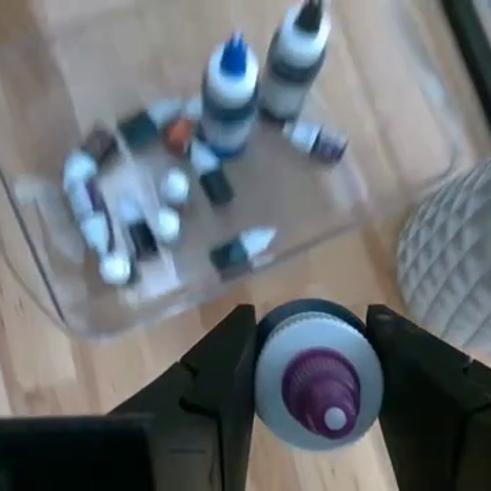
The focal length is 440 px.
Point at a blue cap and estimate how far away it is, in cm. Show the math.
Location: (233, 59)
Endpoints: (233, 33), (233, 75)
Size in pixels = 75 − 33 = 42 px
Real size ≈ 2.1 cm
Depth = focal length × real size ÷ size in pixels = 440 × 2.1 ÷ 42 = 22.0 cm
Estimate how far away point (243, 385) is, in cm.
7.7
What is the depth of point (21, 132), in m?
0.31
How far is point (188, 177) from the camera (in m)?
0.32
